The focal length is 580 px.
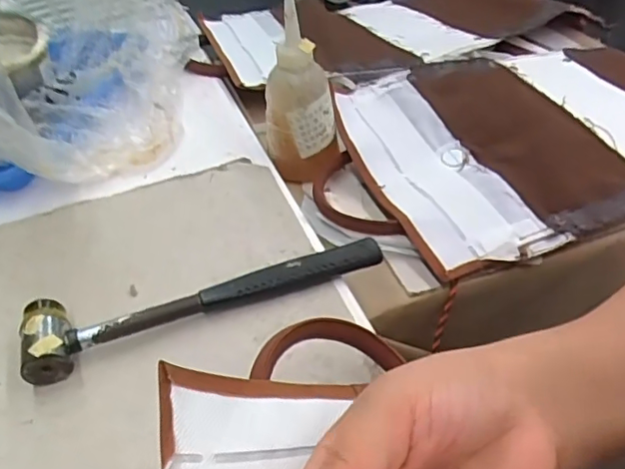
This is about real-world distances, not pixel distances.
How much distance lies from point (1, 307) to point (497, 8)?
0.728m

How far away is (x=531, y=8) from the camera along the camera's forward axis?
2.581ft

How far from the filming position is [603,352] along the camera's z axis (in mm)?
252

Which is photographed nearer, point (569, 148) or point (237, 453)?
point (237, 453)

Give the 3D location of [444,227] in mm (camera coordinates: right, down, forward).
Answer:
(103, -6, 448)

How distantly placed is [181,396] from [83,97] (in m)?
0.437

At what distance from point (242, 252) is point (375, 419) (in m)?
0.257

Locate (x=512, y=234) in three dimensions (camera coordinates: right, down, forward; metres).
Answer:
(0.152, 0.000, 0.439)

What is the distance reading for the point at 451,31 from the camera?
73.3cm

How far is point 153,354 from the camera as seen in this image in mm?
370

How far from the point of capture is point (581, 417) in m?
0.237

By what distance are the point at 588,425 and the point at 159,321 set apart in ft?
0.854

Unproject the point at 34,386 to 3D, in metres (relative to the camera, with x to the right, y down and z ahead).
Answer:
(-0.175, 0.096, 0.363)

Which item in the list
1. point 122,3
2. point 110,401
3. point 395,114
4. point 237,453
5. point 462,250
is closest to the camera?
point 237,453

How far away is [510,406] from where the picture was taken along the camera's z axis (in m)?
0.222

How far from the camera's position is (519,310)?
46.8cm

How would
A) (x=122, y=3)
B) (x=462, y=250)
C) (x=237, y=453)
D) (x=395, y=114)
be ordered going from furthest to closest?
(x=122, y=3)
(x=395, y=114)
(x=462, y=250)
(x=237, y=453)

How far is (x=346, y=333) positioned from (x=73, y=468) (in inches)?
6.65

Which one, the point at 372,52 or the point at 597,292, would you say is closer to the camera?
the point at 597,292

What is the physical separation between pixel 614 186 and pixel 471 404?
34.8 cm

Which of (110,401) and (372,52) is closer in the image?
(110,401)

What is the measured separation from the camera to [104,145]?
0.536 metres

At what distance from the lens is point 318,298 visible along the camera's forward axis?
0.397m
